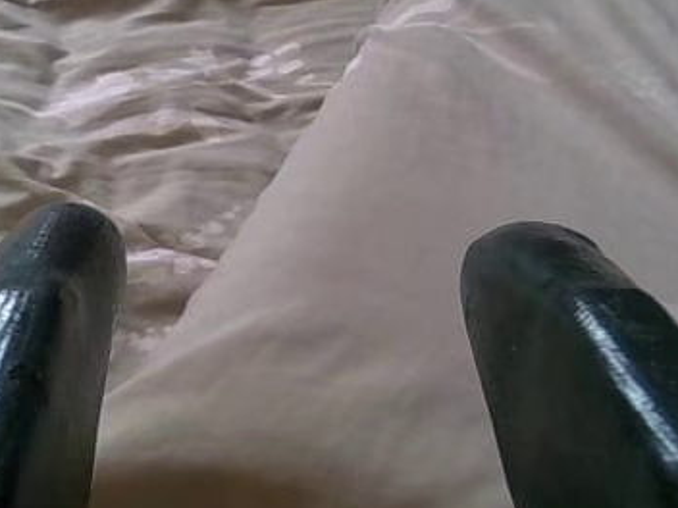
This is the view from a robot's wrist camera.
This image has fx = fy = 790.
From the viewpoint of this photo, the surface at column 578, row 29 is 16.9 in away.
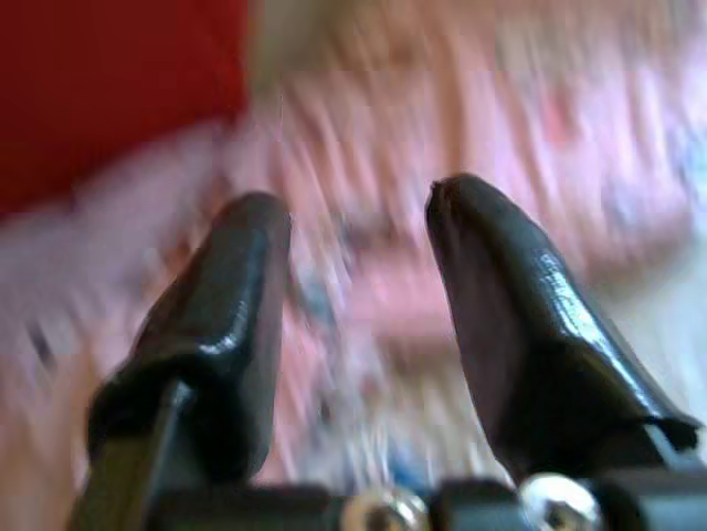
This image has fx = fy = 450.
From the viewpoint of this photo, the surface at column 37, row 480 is 11.8 in away.
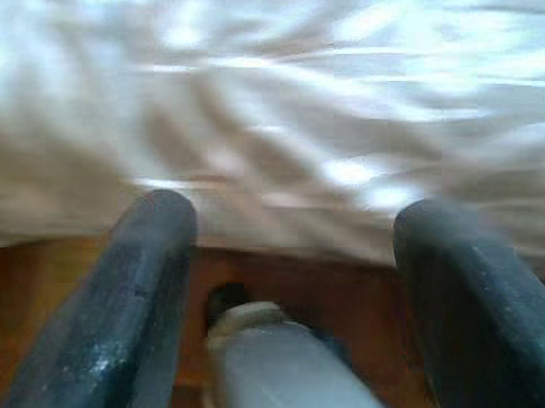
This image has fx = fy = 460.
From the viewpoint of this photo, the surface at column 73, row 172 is 9.0 in away.
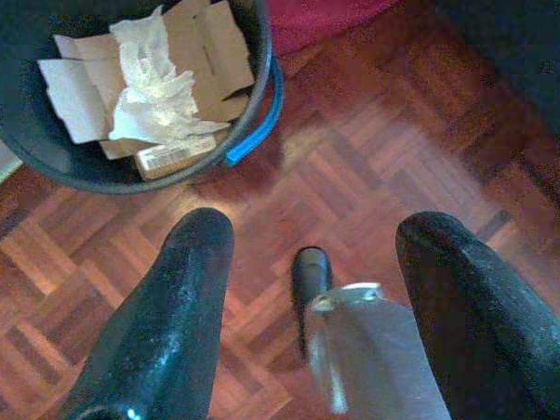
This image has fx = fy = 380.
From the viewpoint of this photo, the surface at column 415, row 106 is 25.5 in away.
